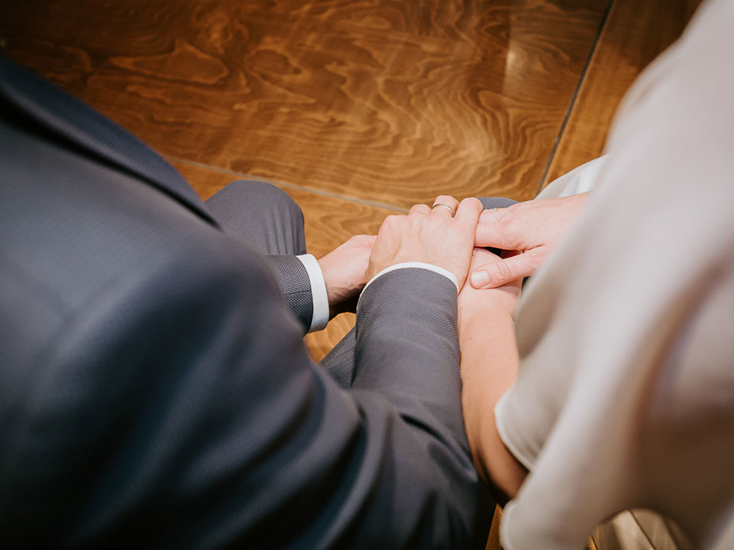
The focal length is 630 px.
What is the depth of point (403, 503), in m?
0.37
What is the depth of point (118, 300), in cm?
27.1
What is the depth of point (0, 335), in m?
0.27
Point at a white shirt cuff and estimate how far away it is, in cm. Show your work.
Location: (415, 265)
Edges: (368, 280), (452, 273)
Span in the image = sqrt((452 - 368)**2 + (280 - 273)**2) = 84 px
Physical span ~ 7.8 cm
Depth = focal length * physical span / span in the image = 630 * 7.8 / 84 = 58.5 cm
